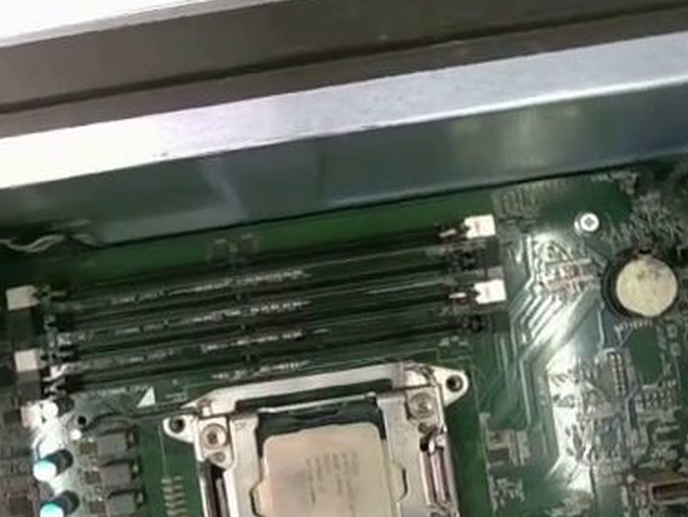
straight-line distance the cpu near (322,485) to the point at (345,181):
9.9 centimetres
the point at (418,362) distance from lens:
24.4 centimetres
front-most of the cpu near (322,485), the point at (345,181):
the point at (345,181)
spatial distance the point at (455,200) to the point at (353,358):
6.3 centimetres
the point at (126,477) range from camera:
22.8 centimetres
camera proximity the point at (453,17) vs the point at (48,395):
the point at (453,17)
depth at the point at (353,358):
24.2 centimetres
